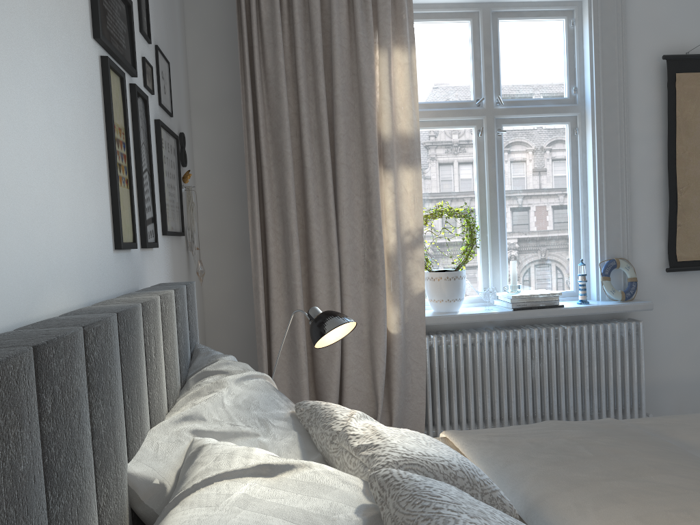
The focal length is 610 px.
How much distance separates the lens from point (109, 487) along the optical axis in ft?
3.09

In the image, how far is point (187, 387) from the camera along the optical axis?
5.01ft

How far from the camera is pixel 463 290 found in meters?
3.09

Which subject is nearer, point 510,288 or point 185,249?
point 185,249

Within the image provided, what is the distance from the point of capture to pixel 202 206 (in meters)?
3.02

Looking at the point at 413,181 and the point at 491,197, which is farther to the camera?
the point at 491,197

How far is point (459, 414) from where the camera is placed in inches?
123

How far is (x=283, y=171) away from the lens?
2.78 meters

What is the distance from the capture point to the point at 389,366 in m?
2.89

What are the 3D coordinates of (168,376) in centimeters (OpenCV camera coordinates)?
(-42, 24, 141)

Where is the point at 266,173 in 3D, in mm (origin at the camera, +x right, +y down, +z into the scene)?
(-383, -462, 2793)

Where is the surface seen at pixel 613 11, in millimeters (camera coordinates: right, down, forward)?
(1367, -1361, 3144)

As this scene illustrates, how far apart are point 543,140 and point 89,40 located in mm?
2479

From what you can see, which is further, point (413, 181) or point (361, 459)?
point (413, 181)

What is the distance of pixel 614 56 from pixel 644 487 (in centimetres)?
260

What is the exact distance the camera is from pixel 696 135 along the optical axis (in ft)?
10.5

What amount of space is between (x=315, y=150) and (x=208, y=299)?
0.92 meters

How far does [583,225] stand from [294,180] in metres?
1.59

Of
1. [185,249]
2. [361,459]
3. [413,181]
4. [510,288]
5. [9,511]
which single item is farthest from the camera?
[510,288]

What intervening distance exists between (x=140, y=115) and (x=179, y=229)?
0.64 metres

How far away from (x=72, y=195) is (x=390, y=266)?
1.74 m

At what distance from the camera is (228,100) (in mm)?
3008

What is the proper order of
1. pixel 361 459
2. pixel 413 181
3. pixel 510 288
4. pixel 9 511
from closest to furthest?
1. pixel 9 511
2. pixel 361 459
3. pixel 413 181
4. pixel 510 288
